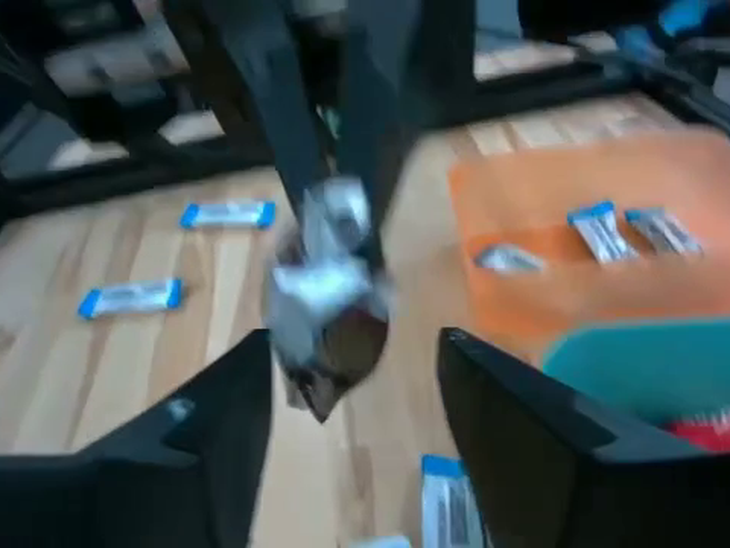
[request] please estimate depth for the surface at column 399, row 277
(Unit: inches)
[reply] 15.4
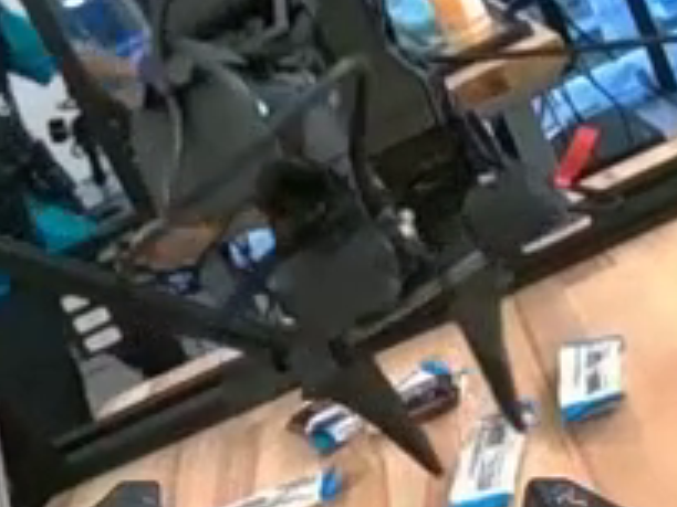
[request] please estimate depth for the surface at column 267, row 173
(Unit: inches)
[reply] 17.5
